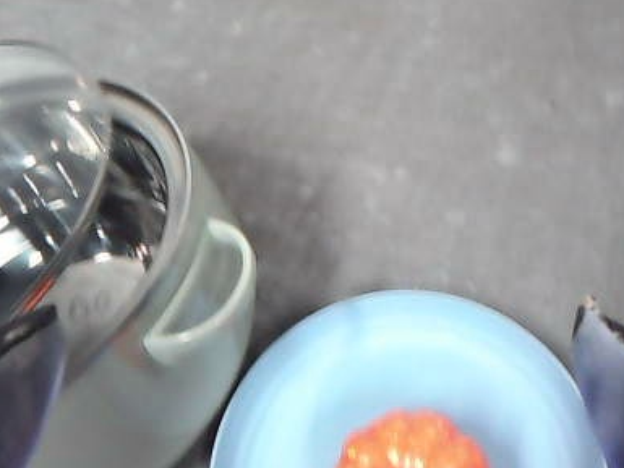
Question: From where this photo was taken, how far away is point (10, 214)? Use centimeters.
Answer: About 47.8cm from the camera.

Question: Which is nearer to us in this shot, the plate at pixel (469, 365) or the steamer at pixel (169, 316)?
Answer: The nearer one is the steamer.

Question: How far away does point (117, 316) sit from the point where this was shot? Use centimeters.
Answer: I'd say 32.9cm.

